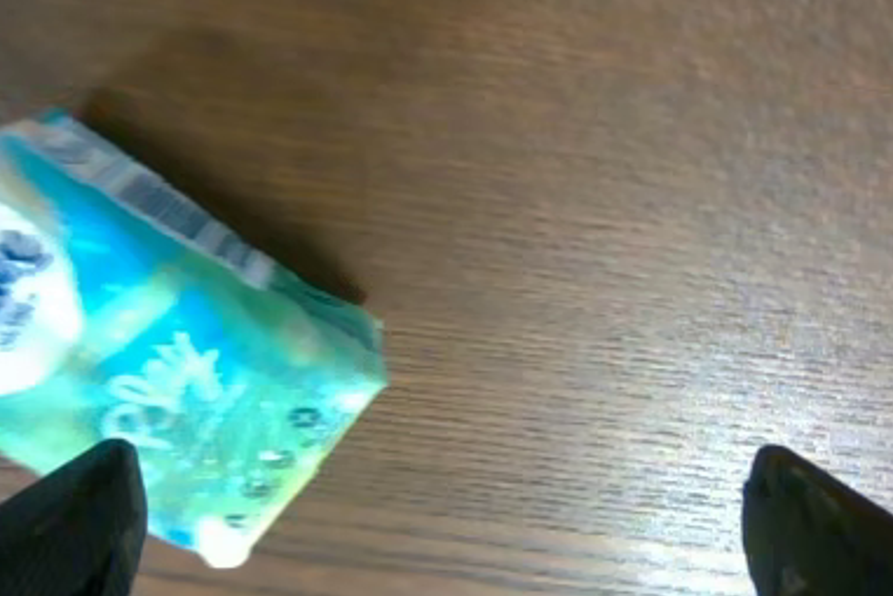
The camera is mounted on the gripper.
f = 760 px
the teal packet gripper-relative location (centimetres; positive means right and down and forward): (-5.3, -0.5, 2.7)
